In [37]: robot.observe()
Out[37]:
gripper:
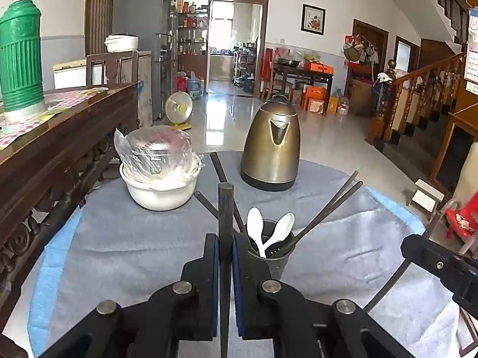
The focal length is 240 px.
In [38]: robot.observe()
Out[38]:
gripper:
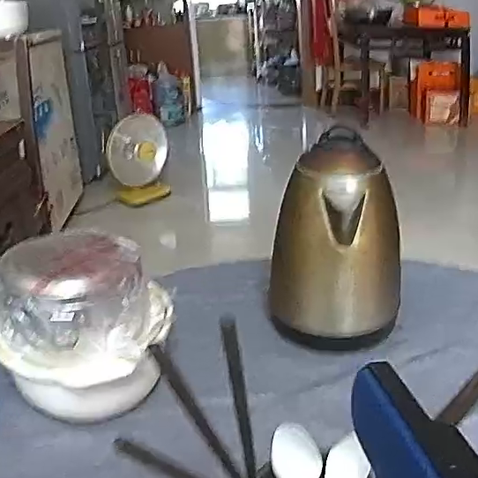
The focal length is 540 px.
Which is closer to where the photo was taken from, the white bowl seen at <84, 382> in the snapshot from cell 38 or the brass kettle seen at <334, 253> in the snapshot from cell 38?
white bowl
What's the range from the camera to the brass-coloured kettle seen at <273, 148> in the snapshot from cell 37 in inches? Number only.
22.2
